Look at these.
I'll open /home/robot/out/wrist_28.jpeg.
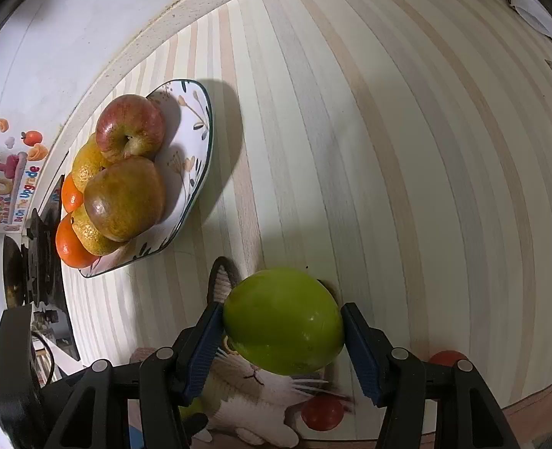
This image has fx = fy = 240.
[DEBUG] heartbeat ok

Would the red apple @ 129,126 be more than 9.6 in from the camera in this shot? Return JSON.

{"estimate": false}

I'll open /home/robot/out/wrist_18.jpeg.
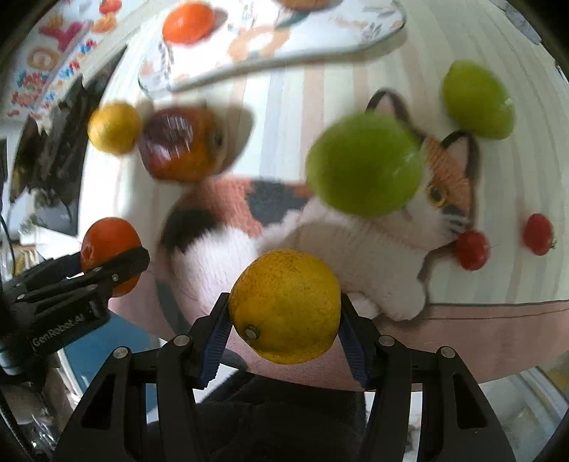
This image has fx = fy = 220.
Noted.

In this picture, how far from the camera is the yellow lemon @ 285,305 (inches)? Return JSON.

{"estimate_in": 3.3}

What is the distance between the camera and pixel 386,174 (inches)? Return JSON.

{"estimate_in": 3.5}

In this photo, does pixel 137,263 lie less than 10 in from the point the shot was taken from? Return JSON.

{"estimate": true}

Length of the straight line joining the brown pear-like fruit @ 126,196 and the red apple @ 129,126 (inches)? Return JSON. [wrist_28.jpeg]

{"estimate_in": 2.4}

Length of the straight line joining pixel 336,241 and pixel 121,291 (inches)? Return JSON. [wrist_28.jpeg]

{"estimate_in": 9.4}

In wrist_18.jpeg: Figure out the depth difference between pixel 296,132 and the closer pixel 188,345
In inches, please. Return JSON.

{"estimate_in": 3.0}

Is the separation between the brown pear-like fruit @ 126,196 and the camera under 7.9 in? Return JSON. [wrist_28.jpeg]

{"estimate": true}

